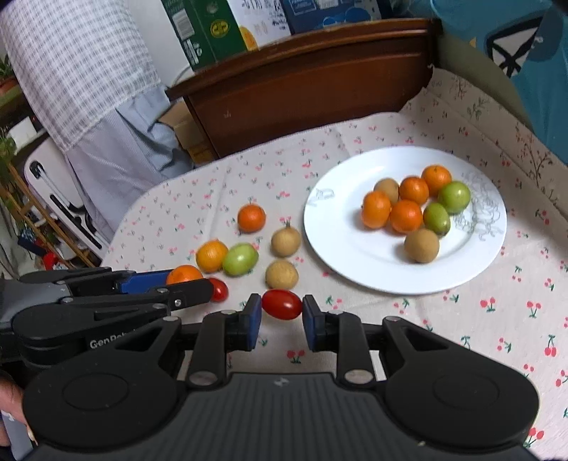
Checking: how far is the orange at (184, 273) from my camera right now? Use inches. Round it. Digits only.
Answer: 8
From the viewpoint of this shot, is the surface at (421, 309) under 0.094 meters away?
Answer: nope
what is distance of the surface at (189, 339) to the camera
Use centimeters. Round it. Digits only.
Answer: 9
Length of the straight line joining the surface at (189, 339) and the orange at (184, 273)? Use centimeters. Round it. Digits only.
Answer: 11
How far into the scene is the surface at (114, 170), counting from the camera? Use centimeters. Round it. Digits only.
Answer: 60
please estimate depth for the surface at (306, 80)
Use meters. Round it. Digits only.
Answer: 0.38
